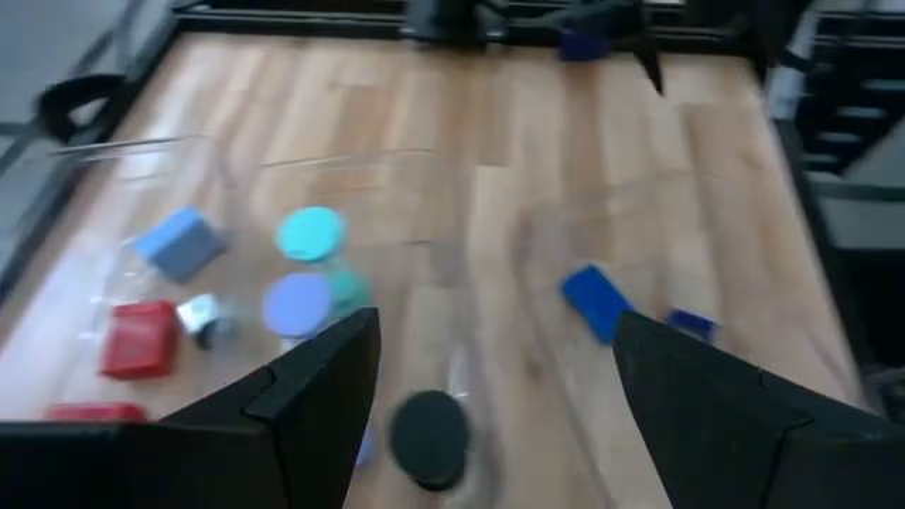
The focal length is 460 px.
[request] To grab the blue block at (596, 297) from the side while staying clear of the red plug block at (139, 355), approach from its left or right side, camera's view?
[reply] Right
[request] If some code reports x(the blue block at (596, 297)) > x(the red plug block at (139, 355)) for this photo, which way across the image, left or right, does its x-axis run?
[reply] Right
